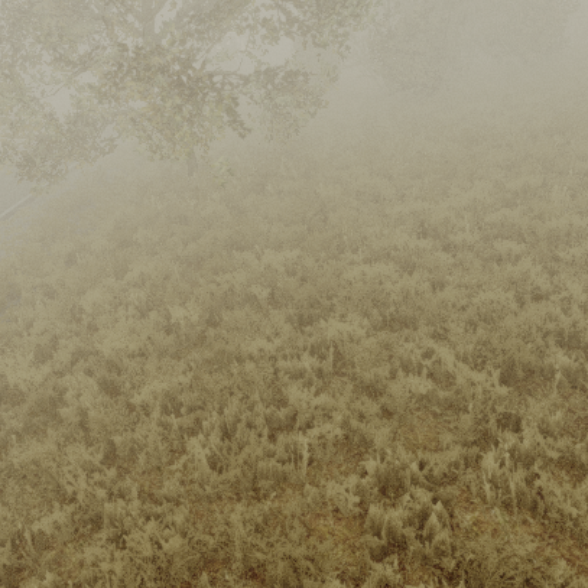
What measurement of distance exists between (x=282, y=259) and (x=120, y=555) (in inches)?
213

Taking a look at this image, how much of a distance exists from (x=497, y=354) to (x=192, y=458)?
148 inches

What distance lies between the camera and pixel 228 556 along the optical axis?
4.32 metres

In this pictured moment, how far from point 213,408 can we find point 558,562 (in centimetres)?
349

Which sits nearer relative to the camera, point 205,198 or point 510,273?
point 510,273

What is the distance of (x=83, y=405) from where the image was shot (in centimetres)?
580

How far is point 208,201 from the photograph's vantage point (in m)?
11.2

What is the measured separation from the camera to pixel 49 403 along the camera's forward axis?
6.32 m

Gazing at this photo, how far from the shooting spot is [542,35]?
812 inches

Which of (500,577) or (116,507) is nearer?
(500,577)

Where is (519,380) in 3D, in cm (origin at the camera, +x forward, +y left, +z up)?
(578, -256, -97)

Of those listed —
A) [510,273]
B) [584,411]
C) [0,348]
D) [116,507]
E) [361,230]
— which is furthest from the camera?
[361,230]

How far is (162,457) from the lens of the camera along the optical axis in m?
5.06

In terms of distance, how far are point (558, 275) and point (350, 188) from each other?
5.24 metres

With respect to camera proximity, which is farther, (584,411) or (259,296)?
(259,296)

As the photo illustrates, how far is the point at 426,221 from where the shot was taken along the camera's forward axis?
29.8 feet

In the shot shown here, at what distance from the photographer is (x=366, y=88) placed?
2398 cm

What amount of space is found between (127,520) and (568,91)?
1871cm

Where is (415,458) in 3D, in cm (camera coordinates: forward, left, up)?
(470, -112, -154)

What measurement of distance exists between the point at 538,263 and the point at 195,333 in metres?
5.30

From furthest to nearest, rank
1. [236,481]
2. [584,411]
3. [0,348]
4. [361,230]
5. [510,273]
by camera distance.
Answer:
[361,230] → [0,348] → [510,273] → [584,411] → [236,481]

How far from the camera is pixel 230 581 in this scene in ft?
12.7

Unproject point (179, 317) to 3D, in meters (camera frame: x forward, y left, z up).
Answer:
(6.97, 1.77, -0.34)
